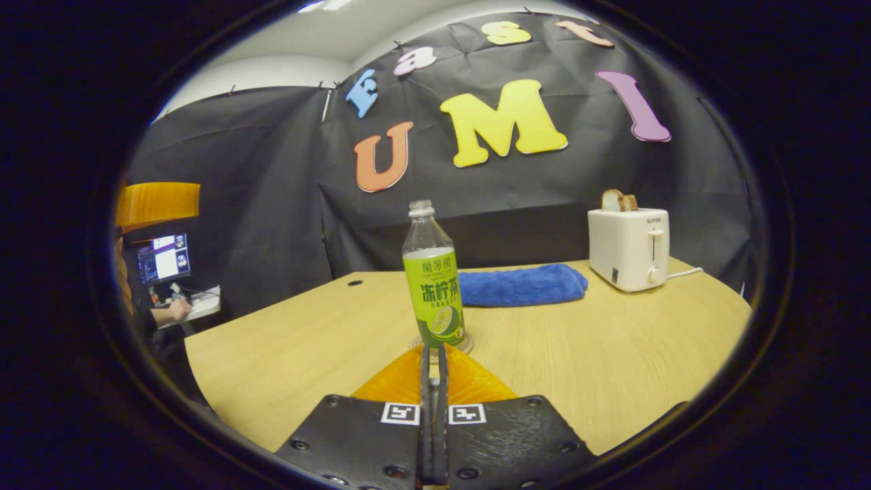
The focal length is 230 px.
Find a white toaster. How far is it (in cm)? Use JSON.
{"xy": [612, 252], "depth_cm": 32.7}
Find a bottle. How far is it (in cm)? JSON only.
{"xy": [427, 249], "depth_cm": 23.9}
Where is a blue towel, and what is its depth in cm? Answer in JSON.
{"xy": [546, 284], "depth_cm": 42.1}
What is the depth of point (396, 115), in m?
0.687
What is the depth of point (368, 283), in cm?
73.9
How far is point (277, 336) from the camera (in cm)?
37.8
